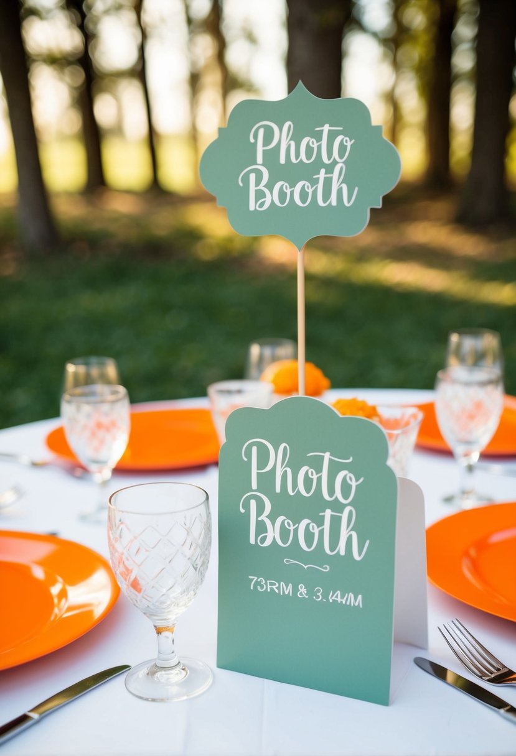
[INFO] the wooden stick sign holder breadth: 0.5 cm
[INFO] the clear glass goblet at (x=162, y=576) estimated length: 16.5 cm
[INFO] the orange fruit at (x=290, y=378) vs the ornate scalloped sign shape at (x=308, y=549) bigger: the ornate scalloped sign shape
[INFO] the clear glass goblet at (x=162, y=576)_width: 6.7 cm
